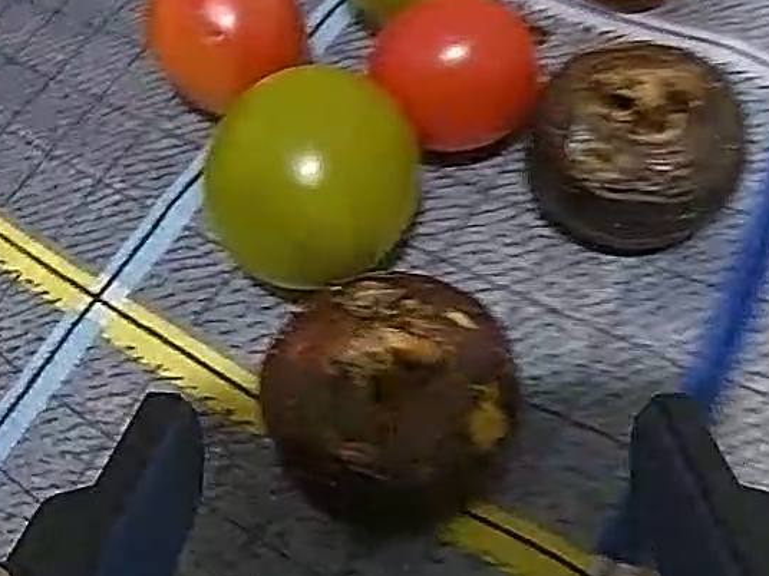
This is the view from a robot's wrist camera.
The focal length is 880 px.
Q1. Width across the dark brown round fruit at (393, 376), please.
(A) 1.5 inches
(B) 5.0 inches
(C) 2.7 inches
(D) 0.8 inches
A1. (A)

Q2. Can you measure the dark brown round fruit at (393, 376) to the green fruit at (314, 162)?
(A) 1.4 inches
(B) 2.9 inches
A2. (A)

Q3. What is the distance between the camera and the dark brown round fruit at (393, 376)?
(A) 4.7 inches
(B) 14.4 inches
(C) 8.2 inches
(D) 25.0 inches
A3. (A)

